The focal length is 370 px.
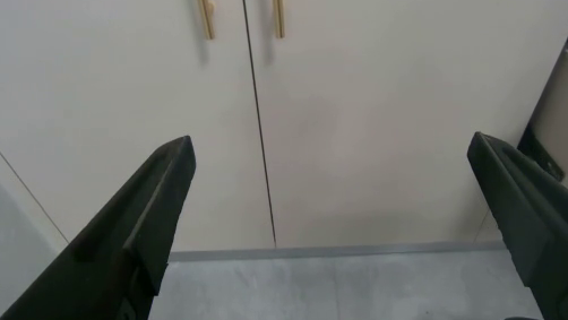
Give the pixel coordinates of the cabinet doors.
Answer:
[399, 91]

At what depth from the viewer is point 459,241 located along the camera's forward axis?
2.244ft

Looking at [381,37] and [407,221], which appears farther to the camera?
[407,221]

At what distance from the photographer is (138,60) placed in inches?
17.45

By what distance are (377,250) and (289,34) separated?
1.710 feet

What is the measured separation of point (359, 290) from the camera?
2.390ft

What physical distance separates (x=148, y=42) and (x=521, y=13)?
0.424 m

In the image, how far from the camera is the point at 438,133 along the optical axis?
0.514 m

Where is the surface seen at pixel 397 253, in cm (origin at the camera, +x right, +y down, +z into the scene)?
(24.4, 20.2, 77.8)

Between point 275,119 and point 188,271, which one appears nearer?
point 275,119

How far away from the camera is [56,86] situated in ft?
1.543

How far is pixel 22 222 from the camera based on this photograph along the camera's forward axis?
24.66 inches

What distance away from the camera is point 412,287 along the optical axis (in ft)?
2.378

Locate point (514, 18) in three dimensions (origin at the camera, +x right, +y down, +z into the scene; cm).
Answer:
(26.3, -16.2, 40.3)

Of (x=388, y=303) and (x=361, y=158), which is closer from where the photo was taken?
(x=361, y=158)

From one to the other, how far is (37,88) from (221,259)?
0.472 m

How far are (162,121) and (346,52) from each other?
0.258m

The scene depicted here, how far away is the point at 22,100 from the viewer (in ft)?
1.595
